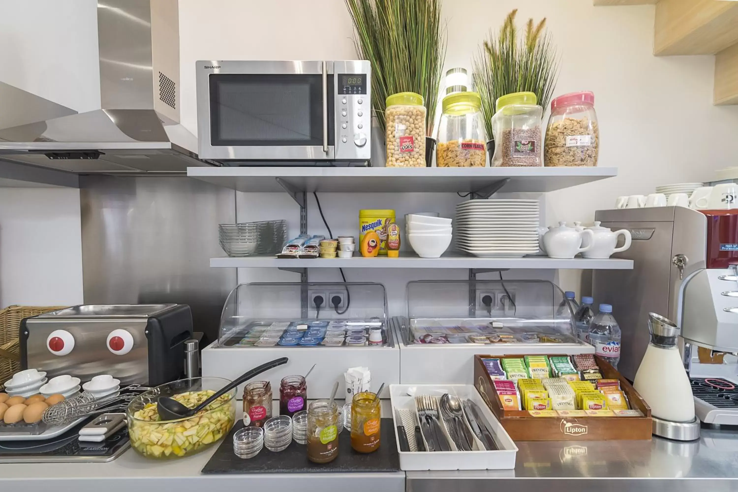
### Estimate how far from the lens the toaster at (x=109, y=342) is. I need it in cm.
It's about 97.8 cm away.

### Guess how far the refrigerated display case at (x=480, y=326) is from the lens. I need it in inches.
Roughly 44.9 in from the viewpoint.

